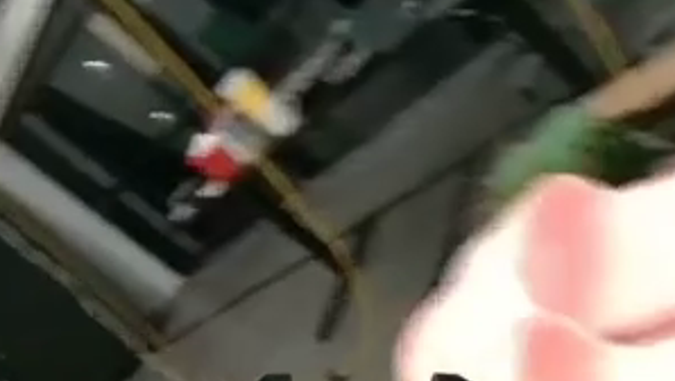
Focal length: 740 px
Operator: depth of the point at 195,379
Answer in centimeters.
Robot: 355.6 cm
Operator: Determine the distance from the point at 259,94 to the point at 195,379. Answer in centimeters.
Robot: 163.9 cm
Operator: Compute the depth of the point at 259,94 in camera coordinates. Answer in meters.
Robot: 2.619 m
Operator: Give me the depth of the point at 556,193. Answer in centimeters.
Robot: 35.8 cm
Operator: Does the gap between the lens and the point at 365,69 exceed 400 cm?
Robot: No
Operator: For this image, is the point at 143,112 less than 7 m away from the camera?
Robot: Yes
